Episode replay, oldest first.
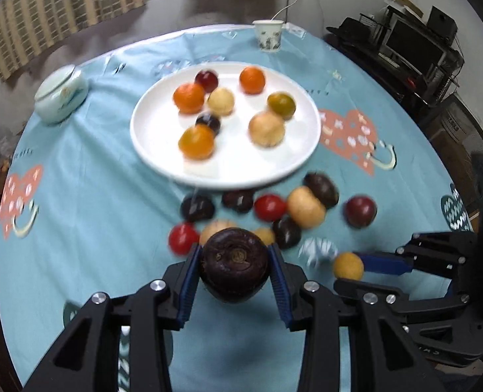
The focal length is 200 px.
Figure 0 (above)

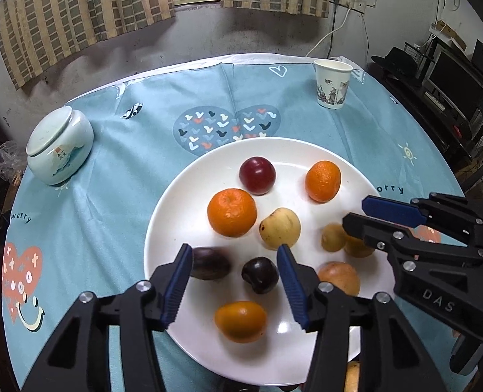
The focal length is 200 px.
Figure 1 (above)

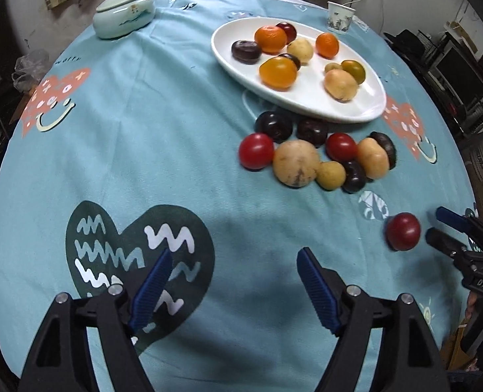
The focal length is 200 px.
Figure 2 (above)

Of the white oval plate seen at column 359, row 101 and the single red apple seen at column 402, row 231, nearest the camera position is the single red apple.
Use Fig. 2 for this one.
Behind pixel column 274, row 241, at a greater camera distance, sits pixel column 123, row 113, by 0.9 inches.
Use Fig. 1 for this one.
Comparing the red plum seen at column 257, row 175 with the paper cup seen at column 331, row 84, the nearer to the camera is the red plum.
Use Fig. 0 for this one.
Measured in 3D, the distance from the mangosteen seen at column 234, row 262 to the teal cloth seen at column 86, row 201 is 8.6 inches.
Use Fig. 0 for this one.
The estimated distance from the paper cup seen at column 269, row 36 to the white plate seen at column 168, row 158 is 15.0 inches.
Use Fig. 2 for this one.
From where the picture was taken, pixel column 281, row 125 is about 6.9 inches away.
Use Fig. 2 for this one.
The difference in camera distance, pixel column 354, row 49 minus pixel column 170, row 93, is 4.4 inches.
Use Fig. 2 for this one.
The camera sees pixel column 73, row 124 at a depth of 6.7 inches.
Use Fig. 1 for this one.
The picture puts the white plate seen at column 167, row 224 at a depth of 7.3 inches.
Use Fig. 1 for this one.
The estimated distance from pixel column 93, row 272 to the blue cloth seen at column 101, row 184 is 4.9 inches.
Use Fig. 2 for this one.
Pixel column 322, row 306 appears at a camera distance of 3.0 inches.
